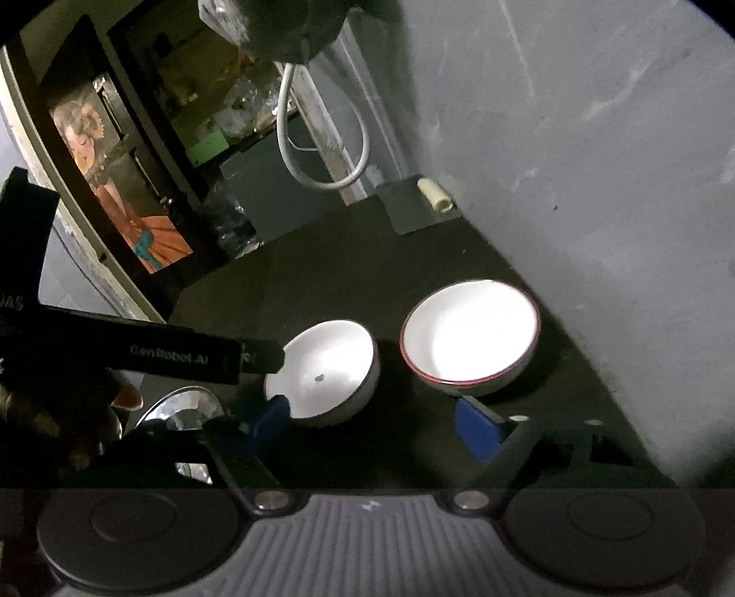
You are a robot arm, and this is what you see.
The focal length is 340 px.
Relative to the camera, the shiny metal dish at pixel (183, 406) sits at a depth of 27 centimetres.
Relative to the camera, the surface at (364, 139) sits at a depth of 61 centimetres.
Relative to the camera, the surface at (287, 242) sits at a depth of 52 centimetres.
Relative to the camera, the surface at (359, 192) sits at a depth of 77 centimetres.
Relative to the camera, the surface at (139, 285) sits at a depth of 88 centimetres.
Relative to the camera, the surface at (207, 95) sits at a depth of 148 centimetres.
